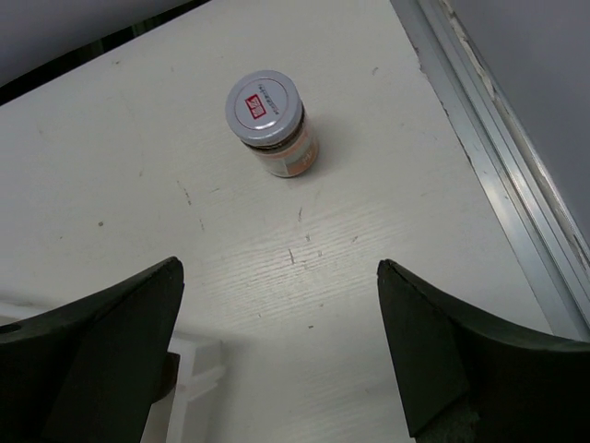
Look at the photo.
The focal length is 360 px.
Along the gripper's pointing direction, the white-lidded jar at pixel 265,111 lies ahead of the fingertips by 16.9 centimetres.
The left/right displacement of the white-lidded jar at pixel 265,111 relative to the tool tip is 1.9 centimetres to the left.
